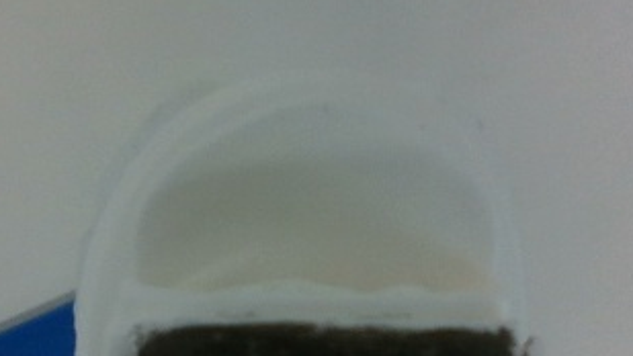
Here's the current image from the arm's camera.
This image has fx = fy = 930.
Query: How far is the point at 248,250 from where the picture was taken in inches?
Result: 4.6 in
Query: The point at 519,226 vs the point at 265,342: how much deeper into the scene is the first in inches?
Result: 3.1 in
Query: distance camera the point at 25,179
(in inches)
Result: 7.3 in
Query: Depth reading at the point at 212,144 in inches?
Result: 5.0 in
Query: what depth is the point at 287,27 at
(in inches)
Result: 7.0 in
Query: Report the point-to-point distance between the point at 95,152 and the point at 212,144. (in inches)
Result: 2.5 in
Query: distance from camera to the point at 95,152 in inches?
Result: 7.2 in
